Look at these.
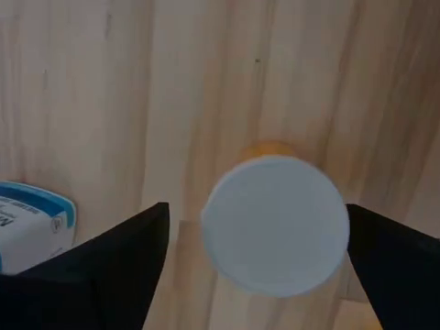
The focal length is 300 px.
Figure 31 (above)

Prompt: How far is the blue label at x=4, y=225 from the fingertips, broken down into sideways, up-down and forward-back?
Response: 11.1cm left, 1.2cm down, 1.5cm forward

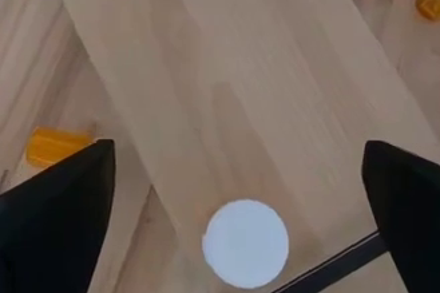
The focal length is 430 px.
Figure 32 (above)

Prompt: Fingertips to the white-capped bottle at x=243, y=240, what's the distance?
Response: approximately 13.5cm

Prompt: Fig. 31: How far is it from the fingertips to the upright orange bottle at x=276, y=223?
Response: approximately 2.2cm

